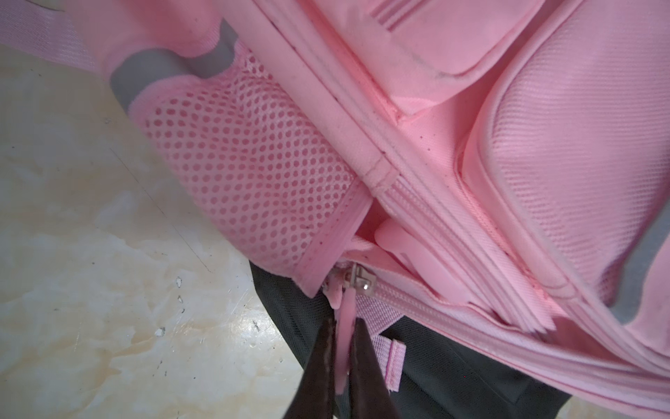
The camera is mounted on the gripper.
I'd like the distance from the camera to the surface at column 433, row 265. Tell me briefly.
The distance between the lens and the surface at column 433, row 265 is 9.0 cm.

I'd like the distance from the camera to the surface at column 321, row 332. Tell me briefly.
The distance between the lens and the surface at column 321, row 332 is 8.4 cm.

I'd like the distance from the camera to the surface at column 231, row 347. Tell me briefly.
The distance between the lens and the surface at column 231, row 347 is 16.2 cm.

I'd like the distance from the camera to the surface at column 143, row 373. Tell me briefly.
The distance between the lens and the surface at column 143, row 373 is 15.0 cm.

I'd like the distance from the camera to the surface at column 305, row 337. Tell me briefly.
The distance between the lens and the surface at column 305, row 337 is 12.2 cm.

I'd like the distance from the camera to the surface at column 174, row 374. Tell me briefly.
The distance between the lens and the surface at column 174, row 374 is 15.4 cm.

